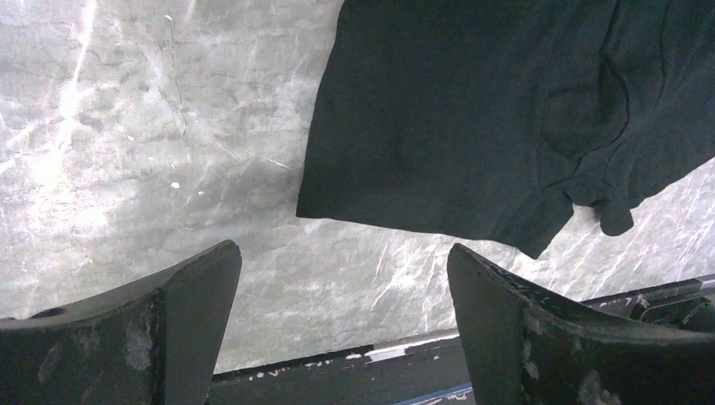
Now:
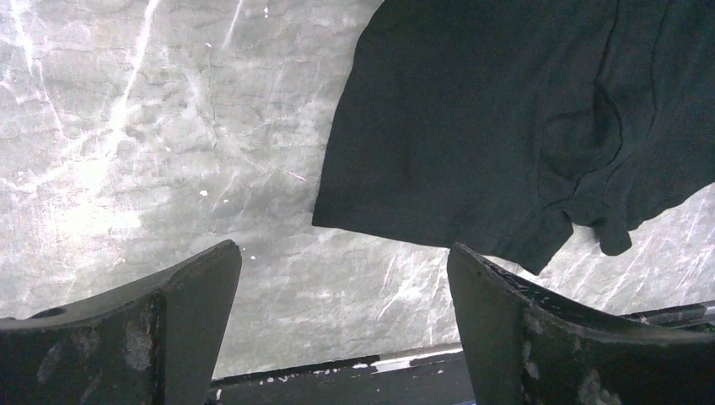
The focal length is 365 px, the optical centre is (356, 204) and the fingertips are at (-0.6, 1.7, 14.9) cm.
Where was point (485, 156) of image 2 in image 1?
[482, 136]
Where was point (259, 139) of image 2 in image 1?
[233, 124]
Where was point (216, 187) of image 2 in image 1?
[188, 178]
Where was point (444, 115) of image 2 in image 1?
[438, 92]
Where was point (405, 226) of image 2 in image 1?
[397, 213]
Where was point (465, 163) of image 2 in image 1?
[461, 144]
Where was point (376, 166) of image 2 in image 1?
[364, 150]
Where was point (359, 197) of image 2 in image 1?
[347, 184]
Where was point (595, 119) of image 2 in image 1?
[600, 93]
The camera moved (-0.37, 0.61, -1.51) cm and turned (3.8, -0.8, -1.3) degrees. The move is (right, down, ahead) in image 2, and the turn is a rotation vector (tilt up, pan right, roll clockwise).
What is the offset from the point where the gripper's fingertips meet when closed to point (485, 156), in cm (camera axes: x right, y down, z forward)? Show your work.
Match in image 1: (482, 136)
Lens distortion: small
With the camera's turn undone = (482, 136) rotated by (-3.8, 0.8, 1.3) degrees = (488, 163)
Parallax in y = 163 - 156 = 7 px, too small to triangulate
Depth by eye ≈ 23.1 cm
Right of the camera = (x - centre x) * depth / focal length = (485 - 356) * 23.1 / 365 = 8.2 cm
Down from the camera = (y - centre y) * depth / focal length = (156 - 204) * 23.1 / 365 = -3.0 cm
Offset = (right, down, depth) - fingertips = (8.2, -3.0, 23.1) - (-0.6, 1.7, 14.9) = (8.8, -4.7, 8.2) cm
If I closed now, would that point be between the fingertips? no
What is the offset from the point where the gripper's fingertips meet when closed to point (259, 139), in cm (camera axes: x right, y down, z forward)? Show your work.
Match in image 1: (233, 124)
Lens distortion: small
With the camera's turn undone = (233, 124) rotated by (-3.8, 0.8, 1.3) degrees = (242, 147)
Parallax in x = 242 - 259 = -17 px
Pixels from centre = 242 - 356 = -114 px
Depth = (focal length * move right - pixels from centre * move ahead) / parallax = (365 * (-0.37) - (-114) * (-1.51)) / (-17) = (-135.05 - 172.14) / (-17) = -307.19 / (-17) = 18.1 cm
Right of the camera = (x - centre x) * depth / focal length = (259 - 356) * 18.1 / 365 = -4.8 cm
Down from the camera = (y - centre y) * depth / focal length = (139 - 204) * 18.1 / 365 = -3.2 cm
Offset = (right, down, depth) - fingertips = (-4.8, -3.2, 18.1) - (-0.6, 1.7, 14.9) = (-4.2, -4.9, 3.2) cm
If I closed now, would that point be between the fingertips? no
